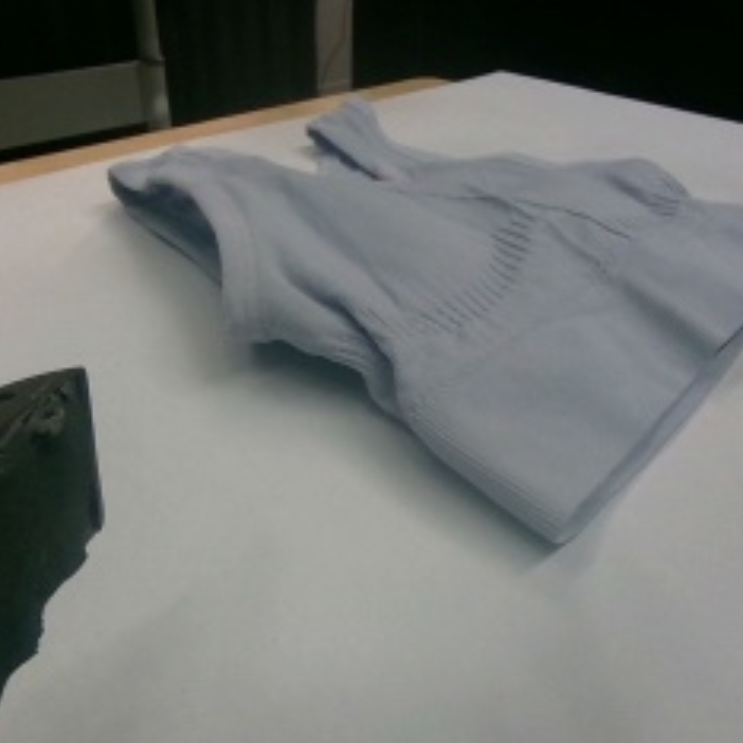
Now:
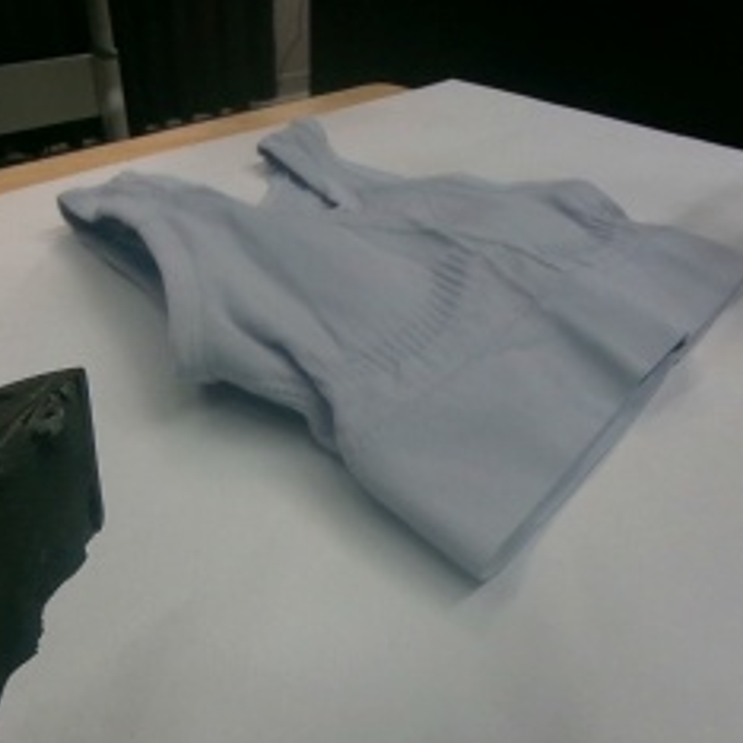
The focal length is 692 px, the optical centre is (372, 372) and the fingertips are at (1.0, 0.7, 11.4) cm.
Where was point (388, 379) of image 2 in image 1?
[451, 338]
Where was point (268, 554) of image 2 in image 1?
[324, 514]
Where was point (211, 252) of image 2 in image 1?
[265, 213]
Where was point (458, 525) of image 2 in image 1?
[531, 486]
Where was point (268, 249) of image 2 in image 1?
[323, 212]
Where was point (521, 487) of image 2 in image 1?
[595, 451]
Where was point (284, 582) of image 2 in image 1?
[342, 542]
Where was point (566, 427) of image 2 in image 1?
[639, 394]
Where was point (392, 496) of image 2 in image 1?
[458, 454]
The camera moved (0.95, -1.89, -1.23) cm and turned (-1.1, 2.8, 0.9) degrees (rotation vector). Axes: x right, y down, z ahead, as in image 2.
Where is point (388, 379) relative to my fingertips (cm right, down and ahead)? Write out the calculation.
Same point in image 1: (451, 338)
Lens distortion: small
Without the rotation = (451, 338) rotated by (1.1, -2.8, -0.9) degrees = (416, 324)
Shift in y = 324 - 379 = -55 px
Pixels from centre = 324 - 372 = -48 px
Depth = (focal length * move down - pixels from centre * move ahead) / shift = (692 * (-1.89) - (-48) * (-1.23)) / (-55) = (-1307.88 - 59.04) / (-55) = -1366.92 / (-55) = 24.9 cm
Right of the camera = (x - centre x) * depth / focal length = (388 - 372) * 24.9 / 692 = 0.6 cm
Down from the camera = (y - centre y) * depth / focal length = (379 - 372) * 24.9 / 692 = 0.3 cm
Offset = (right, down, depth) - fingertips = (0.6, 0.3, 24.9) - (1.0, 0.7, 11.4) = (-0.4, -0.4, 13.5) cm
Would the fingertips close on that exact spot? no
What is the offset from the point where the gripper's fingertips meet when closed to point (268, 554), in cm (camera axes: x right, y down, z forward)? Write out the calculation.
Same point in image 1: (324, 514)
Lens distortion: small
Without the rotation = (324, 514) rotated by (1.1, -2.8, -0.9) degrees = (292, 502)
Shift in y = 502 - 554 = -52 px
Pixels from centre = 502 - 372 = 130 px
Depth = (focal length * move down - pixels from centre * move ahead) / shift = (692 * (-1.89) - 130 * (-1.23)) / (-52) = (-1307.88 - (-159.9)) / (-52) = -1147.98 / (-52) = 22.1 cm
Right of the camera = (x - centre x) * depth / focal length = (268 - 372) * 22.1 / 692 = -3.3 cm
Down from the camera = (y - centre y) * depth / focal length = (554 - 372) * 22.1 / 692 = 5.8 cm
Offset = (right, down, depth) - fingertips = (-3.3, 5.8, 22.1) - (1.0, 0.7, 11.4) = (-4.3, 5.1, 10.7) cm
Would the fingertips close on that exact spot? no
